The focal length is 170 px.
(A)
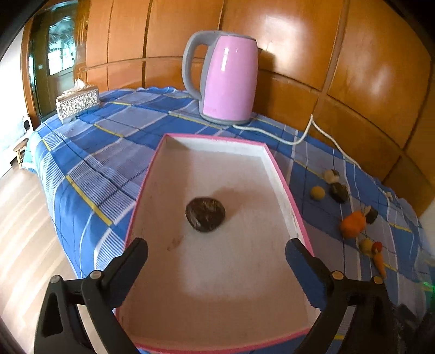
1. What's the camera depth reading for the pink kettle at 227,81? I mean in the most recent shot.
326 millimetres, roughly.
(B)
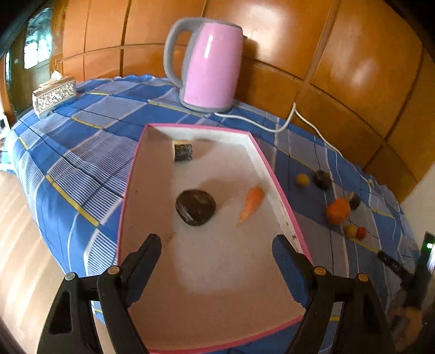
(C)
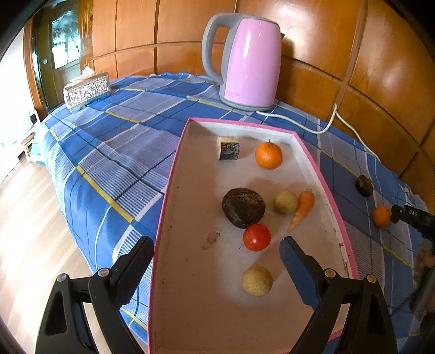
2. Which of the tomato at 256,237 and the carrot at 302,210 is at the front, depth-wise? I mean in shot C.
The tomato is nearer the lens.
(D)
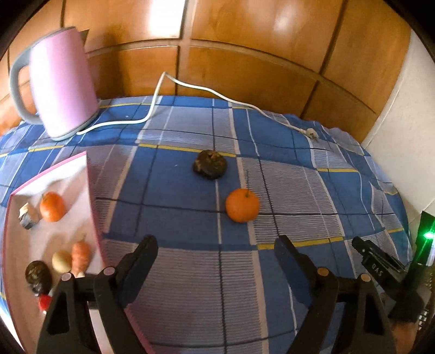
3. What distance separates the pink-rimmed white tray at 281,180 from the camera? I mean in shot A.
Looks like 232 millimetres.
